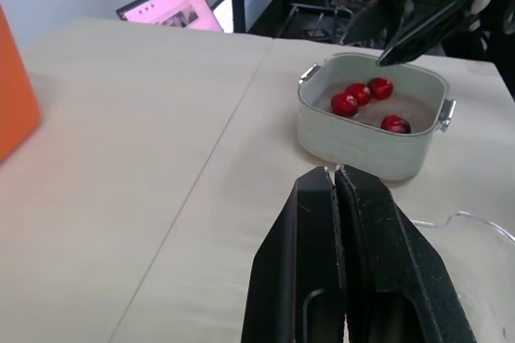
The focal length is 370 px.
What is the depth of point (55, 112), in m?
0.46
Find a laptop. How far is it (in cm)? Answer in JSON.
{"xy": [178, 6], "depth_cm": 99.5}
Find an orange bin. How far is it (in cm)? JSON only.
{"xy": [19, 108], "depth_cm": 40.1}
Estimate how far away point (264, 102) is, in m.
0.50
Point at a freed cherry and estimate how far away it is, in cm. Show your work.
Location: (344, 103)
Endpoints: (331, 105), (357, 105)
Span in the image = 357 − 331 = 26 px
Physical span ≈ 2.9 cm
Depth = focal length × physical span / span in the image = 370 × 2.9 / 26 = 41.3 cm
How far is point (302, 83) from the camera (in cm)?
39.3
